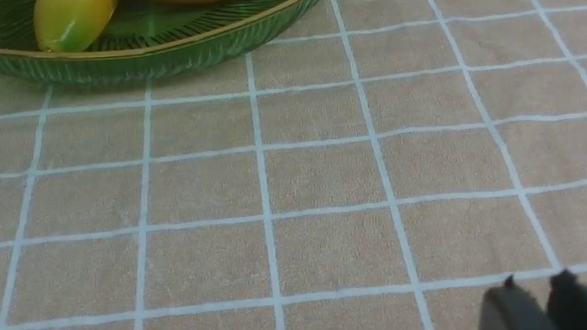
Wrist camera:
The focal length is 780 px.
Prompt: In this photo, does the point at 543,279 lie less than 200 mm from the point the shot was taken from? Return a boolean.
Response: False

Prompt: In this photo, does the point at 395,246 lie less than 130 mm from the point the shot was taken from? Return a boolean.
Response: False

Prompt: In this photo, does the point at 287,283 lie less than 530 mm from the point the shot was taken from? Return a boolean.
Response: True

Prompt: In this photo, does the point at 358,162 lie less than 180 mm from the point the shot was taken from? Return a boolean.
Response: False

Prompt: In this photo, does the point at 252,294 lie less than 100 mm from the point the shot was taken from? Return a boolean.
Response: False

